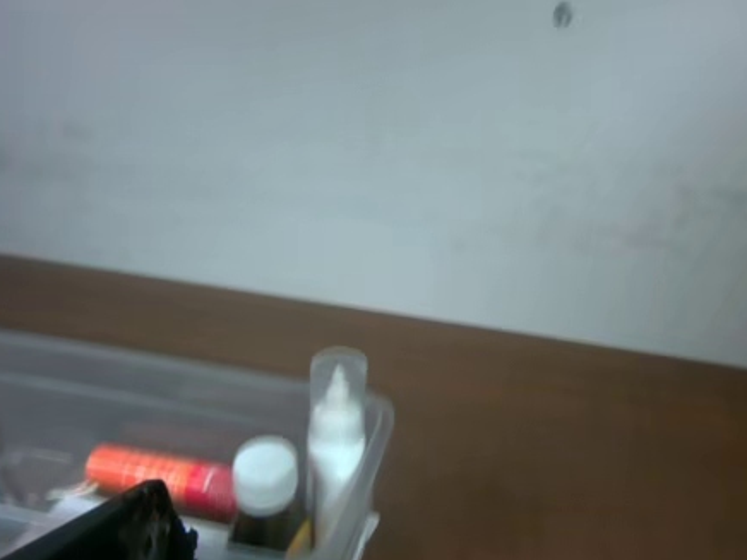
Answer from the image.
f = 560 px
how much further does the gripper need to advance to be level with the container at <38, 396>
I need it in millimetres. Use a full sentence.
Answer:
Along the gripper's pointing direction, the container at <38, 396> lies ahead of the fingertips by 250 millimeters.
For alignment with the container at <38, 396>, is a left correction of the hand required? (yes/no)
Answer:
yes
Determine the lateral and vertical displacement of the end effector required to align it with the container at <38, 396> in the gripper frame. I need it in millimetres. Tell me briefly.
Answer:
It's 284 millimeters to the left and 146 millimeters down.
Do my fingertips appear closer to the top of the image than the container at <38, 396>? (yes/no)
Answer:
No.
